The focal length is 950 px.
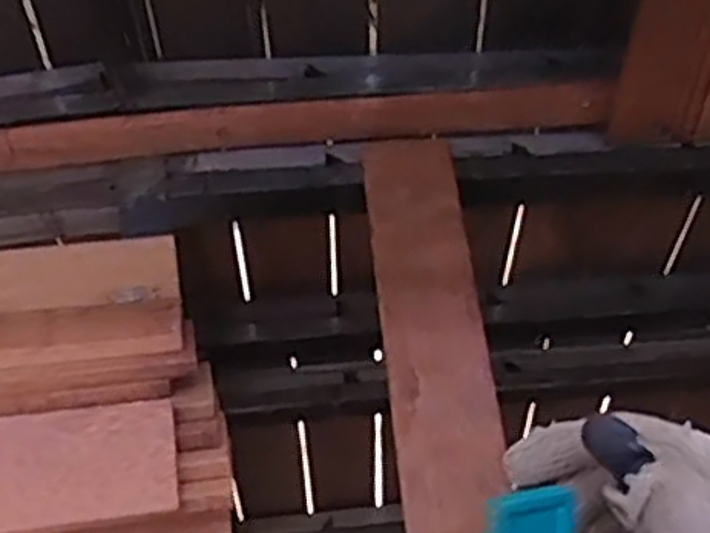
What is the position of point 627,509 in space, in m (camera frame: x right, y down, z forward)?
(0.117, 0.105, 0.403)

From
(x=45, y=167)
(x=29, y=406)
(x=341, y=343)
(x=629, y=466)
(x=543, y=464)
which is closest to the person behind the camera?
(x=629, y=466)

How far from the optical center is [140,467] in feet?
1.66

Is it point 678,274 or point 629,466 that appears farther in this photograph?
point 678,274

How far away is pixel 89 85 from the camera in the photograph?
68.0 cm

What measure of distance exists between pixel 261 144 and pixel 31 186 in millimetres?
161

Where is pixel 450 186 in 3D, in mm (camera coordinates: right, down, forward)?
(67, -56, 665)

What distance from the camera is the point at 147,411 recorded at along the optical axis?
522mm

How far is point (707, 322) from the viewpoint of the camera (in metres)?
0.89

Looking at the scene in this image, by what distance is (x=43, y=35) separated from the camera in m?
0.67

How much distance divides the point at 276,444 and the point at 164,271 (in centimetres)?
45.7

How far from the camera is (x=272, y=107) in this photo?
26.98 inches

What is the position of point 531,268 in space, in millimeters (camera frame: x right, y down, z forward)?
(161, 2, 863)

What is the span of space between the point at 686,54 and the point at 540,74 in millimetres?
104

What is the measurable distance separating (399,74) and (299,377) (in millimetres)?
304

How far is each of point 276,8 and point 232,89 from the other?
0.215 feet

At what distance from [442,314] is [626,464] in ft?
0.71

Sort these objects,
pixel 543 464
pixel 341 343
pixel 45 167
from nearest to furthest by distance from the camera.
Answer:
pixel 543 464 → pixel 45 167 → pixel 341 343

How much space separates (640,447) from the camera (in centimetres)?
40.5

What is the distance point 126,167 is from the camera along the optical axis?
26.62 inches

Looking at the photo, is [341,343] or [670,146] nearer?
[670,146]

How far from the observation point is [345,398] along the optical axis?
2.816 ft

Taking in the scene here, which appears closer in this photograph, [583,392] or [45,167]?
[45,167]
